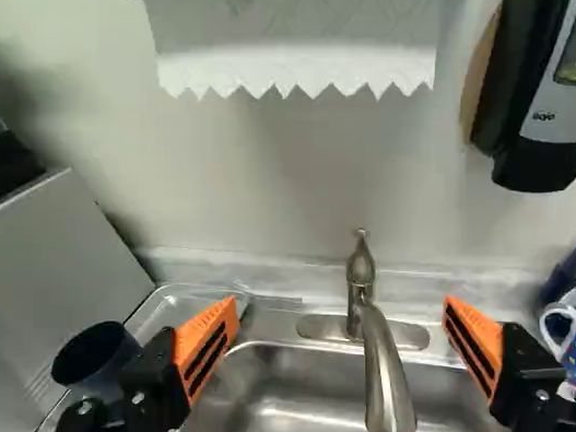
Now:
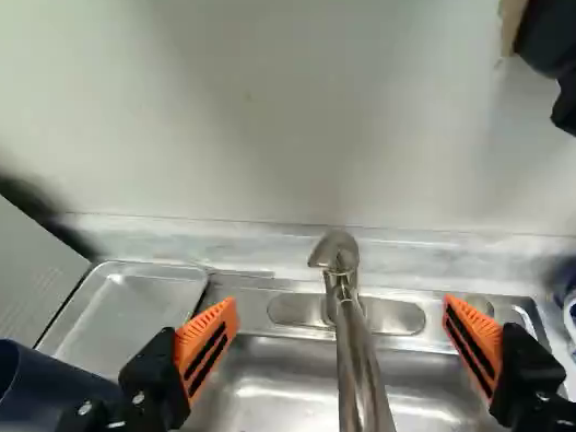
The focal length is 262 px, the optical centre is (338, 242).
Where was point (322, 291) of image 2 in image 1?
[346, 312]
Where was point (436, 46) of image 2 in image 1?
[424, 140]
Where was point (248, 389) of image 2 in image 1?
[271, 410]
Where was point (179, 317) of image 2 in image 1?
hidden
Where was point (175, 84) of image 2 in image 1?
[260, 157]
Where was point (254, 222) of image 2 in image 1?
[292, 255]
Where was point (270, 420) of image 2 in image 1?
out of view
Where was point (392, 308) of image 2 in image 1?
[403, 328]
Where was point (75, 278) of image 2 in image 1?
[144, 295]
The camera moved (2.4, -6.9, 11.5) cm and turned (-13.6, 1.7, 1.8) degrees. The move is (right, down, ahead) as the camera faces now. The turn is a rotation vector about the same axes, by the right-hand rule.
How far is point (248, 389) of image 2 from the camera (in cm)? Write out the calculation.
In image 1: (271, 410)
Lens distortion: small
With the camera's turn undone = (271, 410) rotated by (13.6, -1.7, -1.8) degrees = (274, 335)
Parallax in y = 335 - 389 = -54 px
Pixels from centre = 335 - 242 = 93 px
Depth = (focal length * move down - pixels from centre * move ahead) / parallax = (262 * (-6.9) - 93 * 11.5) / (-54) = (-1807.8 - 1069.5) / (-54) = -2877.3 / (-54) = 53.3 cm
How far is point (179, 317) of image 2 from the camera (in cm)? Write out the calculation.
In image 1: hidden, so can't triangulate
Estimated depth: about 44.2 cm
